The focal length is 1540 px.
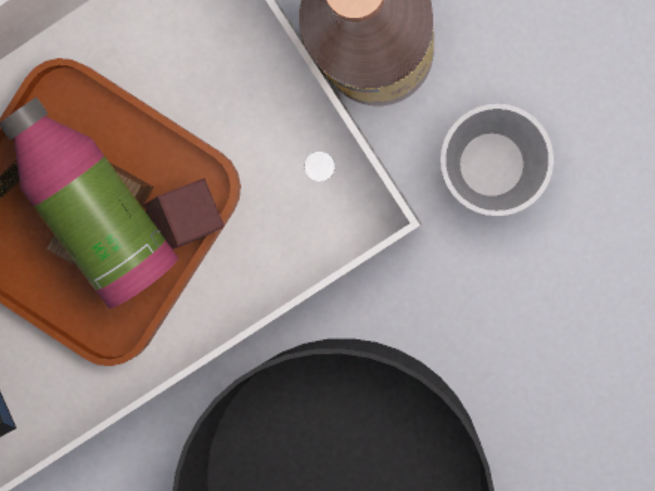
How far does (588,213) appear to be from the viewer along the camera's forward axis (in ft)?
3.441

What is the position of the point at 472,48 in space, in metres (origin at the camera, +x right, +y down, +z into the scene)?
(0.099, -0.135, 1.052)

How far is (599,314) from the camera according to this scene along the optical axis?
3.444 feet

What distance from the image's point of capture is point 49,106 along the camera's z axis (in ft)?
3.503

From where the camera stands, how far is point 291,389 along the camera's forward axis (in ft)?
3.484

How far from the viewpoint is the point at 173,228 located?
3.282 ft

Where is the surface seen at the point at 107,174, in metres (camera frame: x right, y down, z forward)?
(-0.141, -0.045, 0.985)

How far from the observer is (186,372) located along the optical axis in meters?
0.950

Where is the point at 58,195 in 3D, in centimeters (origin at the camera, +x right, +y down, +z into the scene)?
(-17.0, -3.1, 97.1)

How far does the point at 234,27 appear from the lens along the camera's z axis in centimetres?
106.0

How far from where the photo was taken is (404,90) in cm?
98.2

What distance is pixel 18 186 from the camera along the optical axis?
1.071 m
